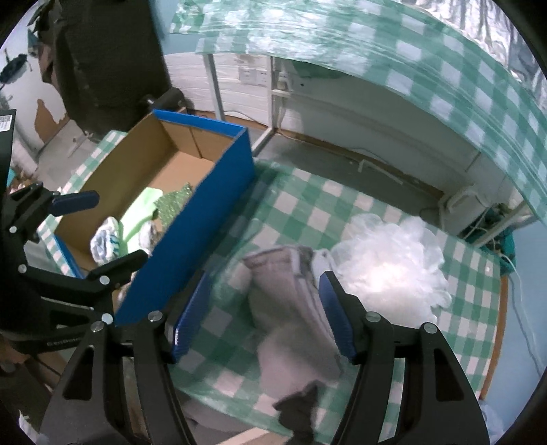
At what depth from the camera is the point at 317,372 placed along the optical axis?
0.21m

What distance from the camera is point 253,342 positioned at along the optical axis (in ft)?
0.80

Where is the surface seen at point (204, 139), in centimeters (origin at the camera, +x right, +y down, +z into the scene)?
(-10.4, -14.3, 33.6)

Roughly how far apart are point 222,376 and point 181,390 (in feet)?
0.21

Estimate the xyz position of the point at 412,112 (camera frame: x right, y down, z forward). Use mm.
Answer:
(527, -391, 545)

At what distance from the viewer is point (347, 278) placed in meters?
0.24

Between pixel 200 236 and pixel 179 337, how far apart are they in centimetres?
22.0

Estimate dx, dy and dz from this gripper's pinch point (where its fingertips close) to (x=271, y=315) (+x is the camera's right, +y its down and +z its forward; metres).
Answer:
(0.006, 0.071, 0.098)

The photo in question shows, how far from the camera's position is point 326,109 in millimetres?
750

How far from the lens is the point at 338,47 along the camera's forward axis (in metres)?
0.24

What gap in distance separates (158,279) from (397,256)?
0.881 ft

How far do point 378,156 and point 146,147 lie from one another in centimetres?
87.4

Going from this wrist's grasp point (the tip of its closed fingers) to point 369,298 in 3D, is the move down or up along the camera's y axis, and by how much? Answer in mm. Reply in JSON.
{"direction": "down", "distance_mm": 48}

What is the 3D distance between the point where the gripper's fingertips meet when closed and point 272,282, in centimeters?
11.2

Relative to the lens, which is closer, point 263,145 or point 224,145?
point 224,145

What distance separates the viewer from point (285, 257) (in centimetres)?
23.4

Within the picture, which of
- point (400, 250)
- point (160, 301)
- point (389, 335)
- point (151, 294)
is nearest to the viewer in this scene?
point (389, 335)

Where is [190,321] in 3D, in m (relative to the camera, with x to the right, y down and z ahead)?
(-0.032, 0.042, 0.079)

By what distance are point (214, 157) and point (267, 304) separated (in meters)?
0.28

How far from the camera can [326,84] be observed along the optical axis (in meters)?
0.65

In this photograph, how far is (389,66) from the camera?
219 millimetres

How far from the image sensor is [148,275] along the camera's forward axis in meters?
0.20

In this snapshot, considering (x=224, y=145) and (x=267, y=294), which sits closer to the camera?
(x=267, y=294)

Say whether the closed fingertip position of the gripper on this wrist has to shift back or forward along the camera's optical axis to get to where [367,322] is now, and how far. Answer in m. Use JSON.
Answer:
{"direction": "back", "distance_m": 0.061}

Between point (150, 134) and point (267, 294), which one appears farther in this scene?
point (150, 134)

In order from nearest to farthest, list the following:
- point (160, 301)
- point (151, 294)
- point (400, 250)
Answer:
1. point (400, 250)
2. point (151, 294)
3. point (160, 301)

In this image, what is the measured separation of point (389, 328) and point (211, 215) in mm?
256
